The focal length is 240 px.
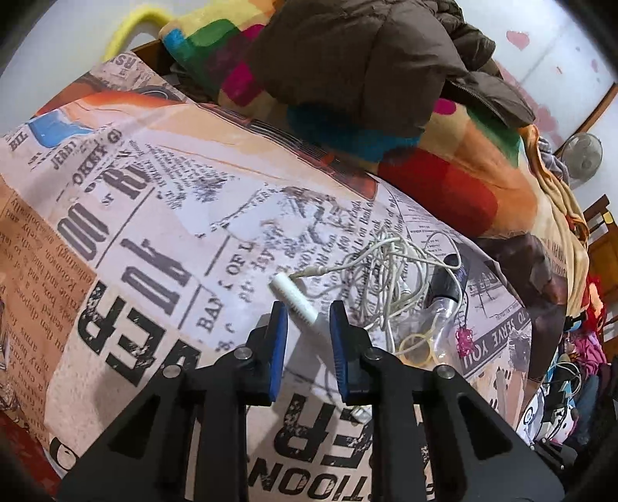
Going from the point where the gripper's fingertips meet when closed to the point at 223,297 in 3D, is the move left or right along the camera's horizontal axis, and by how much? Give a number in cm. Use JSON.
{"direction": "left", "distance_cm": 5.0}

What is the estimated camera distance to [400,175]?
0.276 m

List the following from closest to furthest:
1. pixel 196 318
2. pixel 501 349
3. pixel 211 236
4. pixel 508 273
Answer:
pixel 196 318 → pixel 211 236 → pixel 501 349 → pixel 508 273

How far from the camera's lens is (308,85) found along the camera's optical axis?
178mm

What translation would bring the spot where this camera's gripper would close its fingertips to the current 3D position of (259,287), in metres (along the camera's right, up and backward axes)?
(-0.030, 0.012, -0.008)

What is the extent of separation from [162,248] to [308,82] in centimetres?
18.1

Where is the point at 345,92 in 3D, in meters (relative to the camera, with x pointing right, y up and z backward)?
(0.031, 0.133, -0.168)

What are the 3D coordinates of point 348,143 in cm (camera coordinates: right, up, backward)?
(4.8, 13.1, -27.2)

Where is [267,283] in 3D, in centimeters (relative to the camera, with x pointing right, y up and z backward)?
(-2.5, -2.1, -14.1)

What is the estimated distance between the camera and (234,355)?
0.253 ft

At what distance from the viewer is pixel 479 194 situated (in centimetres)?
25.1

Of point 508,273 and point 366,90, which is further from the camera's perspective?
point 508,273

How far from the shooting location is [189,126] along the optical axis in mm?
185

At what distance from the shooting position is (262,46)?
0.542 feet

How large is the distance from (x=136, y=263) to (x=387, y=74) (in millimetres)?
220

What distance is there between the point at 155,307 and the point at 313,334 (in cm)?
9.5

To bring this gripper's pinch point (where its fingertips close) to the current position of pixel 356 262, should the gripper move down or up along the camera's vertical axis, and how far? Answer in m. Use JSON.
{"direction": "up", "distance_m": 0.026}

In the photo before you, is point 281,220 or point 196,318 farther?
point 281,220

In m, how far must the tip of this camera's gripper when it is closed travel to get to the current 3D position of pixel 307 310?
0.003

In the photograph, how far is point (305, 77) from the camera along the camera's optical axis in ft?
0.561

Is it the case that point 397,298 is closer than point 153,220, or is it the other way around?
point 153,220

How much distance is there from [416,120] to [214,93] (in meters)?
0.330

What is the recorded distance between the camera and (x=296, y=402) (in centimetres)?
11.3

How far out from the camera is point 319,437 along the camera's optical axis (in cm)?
10.6

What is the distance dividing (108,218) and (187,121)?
0.404 ft

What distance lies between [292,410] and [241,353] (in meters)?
0.063

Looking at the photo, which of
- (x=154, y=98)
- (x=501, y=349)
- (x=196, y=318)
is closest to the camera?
(x=196, y=318)
